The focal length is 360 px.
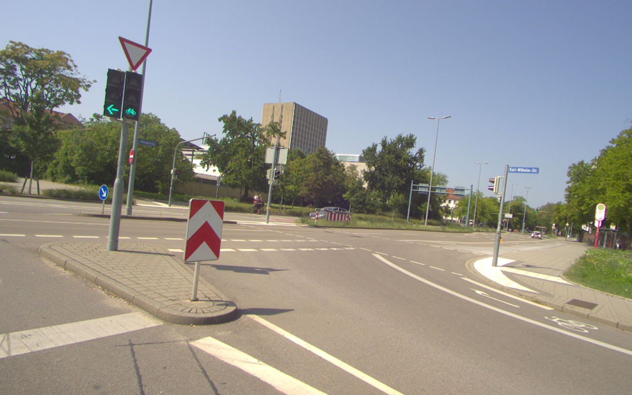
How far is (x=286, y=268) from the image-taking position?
8.03 metres

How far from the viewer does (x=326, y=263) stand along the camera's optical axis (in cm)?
925

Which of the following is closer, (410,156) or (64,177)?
(64,177)

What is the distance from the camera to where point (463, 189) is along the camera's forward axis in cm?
6258

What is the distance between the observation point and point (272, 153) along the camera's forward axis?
2212 centimetres

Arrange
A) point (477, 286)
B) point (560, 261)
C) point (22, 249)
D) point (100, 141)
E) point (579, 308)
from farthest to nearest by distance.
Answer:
point (100, 141) → point (560, 261) → point (477, 286) → point (579, 308) → point (22, 249)

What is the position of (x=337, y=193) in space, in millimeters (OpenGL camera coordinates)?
(4408, 820, -72561)

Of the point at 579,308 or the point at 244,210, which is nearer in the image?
the point at 579,308

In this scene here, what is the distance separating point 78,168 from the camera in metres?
32.9

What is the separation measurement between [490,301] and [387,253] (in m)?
5.04

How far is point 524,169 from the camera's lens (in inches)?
482

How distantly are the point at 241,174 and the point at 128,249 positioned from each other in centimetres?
3942

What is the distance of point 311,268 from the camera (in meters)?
8.38

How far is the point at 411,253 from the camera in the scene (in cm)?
1337

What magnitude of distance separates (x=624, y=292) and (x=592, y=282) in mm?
983

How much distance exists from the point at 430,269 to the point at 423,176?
7036 cm

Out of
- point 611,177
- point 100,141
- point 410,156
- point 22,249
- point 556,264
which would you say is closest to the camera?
point 22,249

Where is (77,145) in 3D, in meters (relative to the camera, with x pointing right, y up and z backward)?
(-21.96, 4.54, -34.11)

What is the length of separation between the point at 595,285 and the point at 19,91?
6400cm

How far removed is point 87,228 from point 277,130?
4072 centimetres

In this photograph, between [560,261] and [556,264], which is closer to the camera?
[556,264]

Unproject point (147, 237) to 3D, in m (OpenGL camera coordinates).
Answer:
(-4.52, -1.03, -9.77)

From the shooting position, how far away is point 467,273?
35.3 feet
